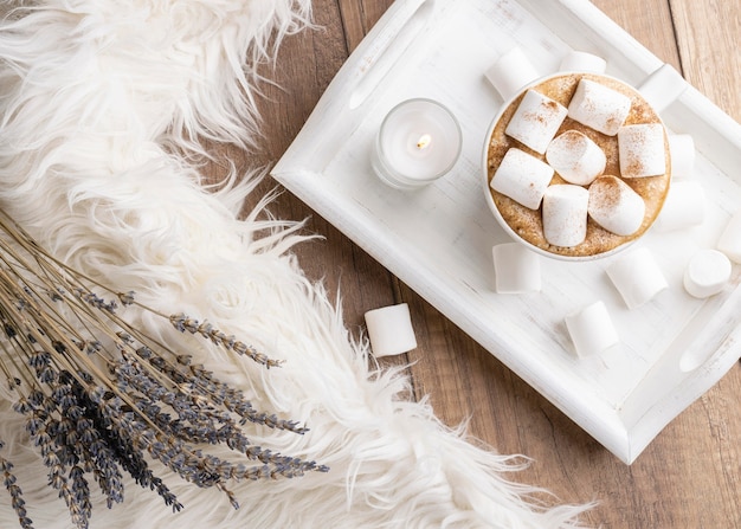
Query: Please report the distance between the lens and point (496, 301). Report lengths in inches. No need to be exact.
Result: Approximately 25 inches
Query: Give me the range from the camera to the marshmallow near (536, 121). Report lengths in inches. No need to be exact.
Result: Approximately 23 inches
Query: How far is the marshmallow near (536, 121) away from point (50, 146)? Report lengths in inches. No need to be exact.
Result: Approximately 10 inches
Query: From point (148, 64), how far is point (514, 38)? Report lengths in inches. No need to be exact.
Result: Approximately 8 inches
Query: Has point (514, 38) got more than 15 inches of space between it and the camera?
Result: Yes
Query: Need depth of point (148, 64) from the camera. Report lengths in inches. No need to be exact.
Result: Approximately 24 inches
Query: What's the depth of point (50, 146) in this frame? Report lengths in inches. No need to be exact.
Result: Approximately 24 inches
